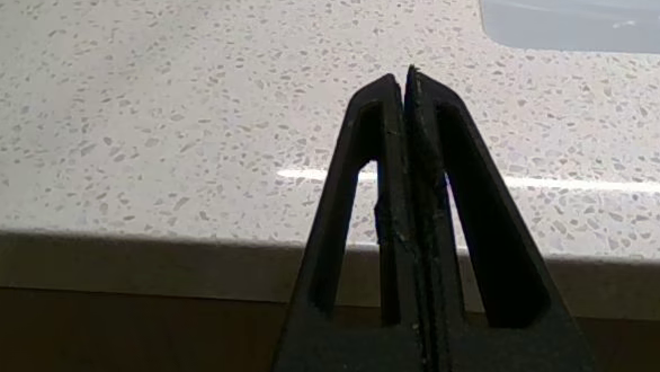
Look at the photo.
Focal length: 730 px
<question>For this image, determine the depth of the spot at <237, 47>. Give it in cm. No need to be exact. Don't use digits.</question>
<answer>thirty-six centimetres</answer>
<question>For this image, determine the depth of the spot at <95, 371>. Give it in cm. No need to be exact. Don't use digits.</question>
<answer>thirty-eight centimetres</answer>
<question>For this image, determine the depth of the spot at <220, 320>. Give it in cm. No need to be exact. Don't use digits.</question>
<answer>thirty-three centimetres</answer>
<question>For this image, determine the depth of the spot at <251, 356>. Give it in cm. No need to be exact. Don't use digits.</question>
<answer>thirty-five centimetres</answer>
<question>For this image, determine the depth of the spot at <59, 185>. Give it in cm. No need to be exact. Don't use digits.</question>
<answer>thirty centimetres</answer>
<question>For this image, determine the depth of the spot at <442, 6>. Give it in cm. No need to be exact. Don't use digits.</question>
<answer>thirty-nine centimetres</answer>
